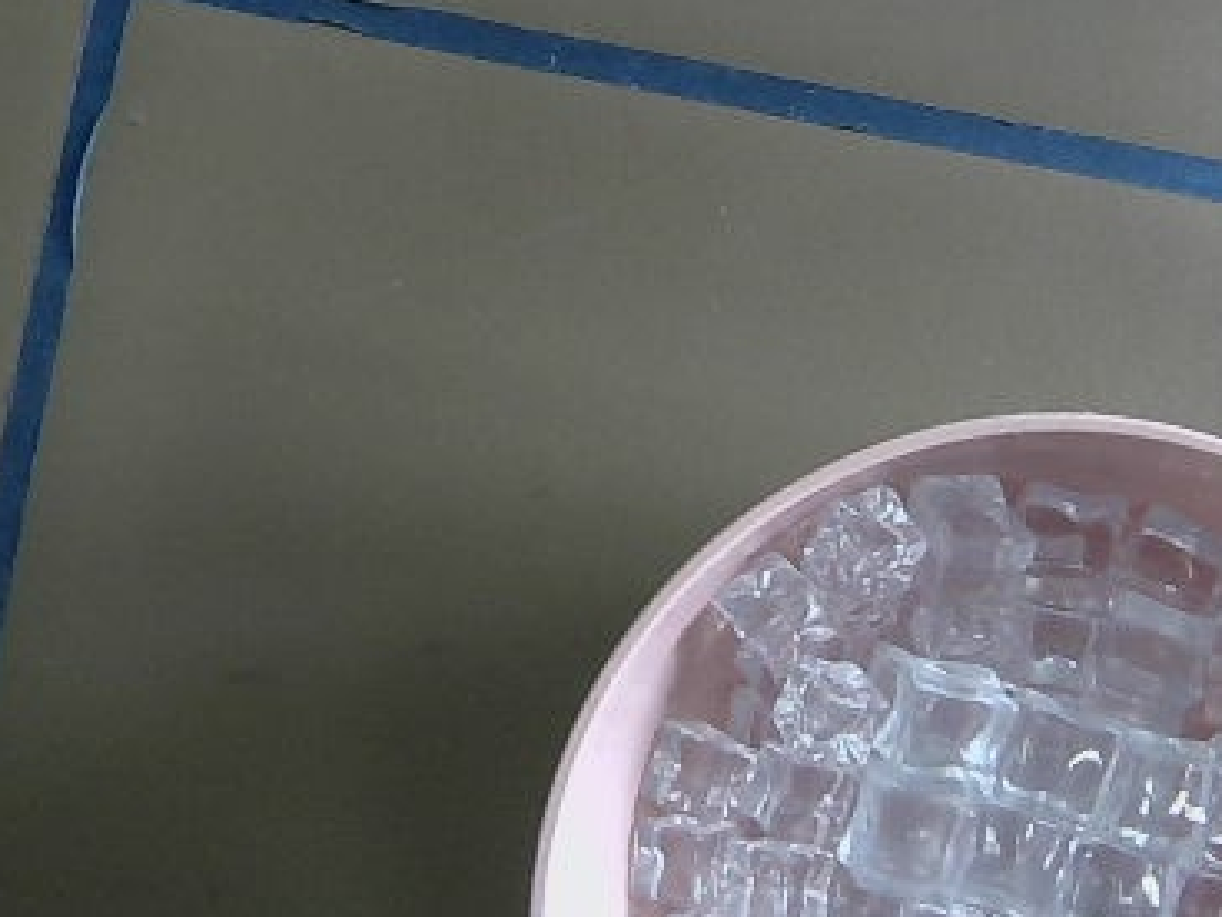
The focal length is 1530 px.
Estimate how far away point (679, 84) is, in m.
0.390
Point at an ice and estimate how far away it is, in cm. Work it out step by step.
Location: (861, 556)
Endpoints: (821, 590), (917, 526)
Span in the image = sqrt((917 - 821)^2 + (590 - 526)^2) = 115 px
Physical span ≈ 2.5 cm
Distance = focal length * physical span / span in the image = 1530 * 2.5 / 115 = 33.3 cm
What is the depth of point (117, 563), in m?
0.396
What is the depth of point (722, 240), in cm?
39.0
